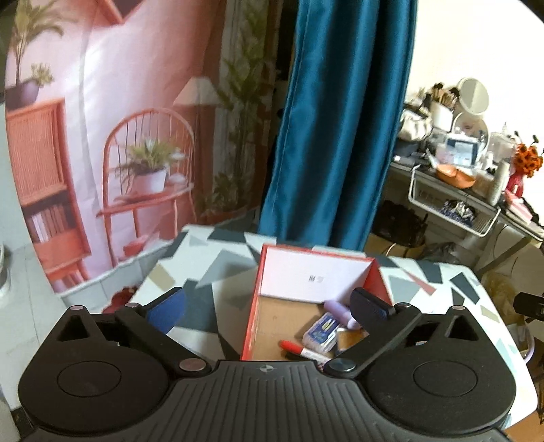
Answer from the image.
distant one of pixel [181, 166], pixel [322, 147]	pixel [181, 166]
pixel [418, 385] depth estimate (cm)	4.5
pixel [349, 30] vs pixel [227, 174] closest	pixel [349, 30]
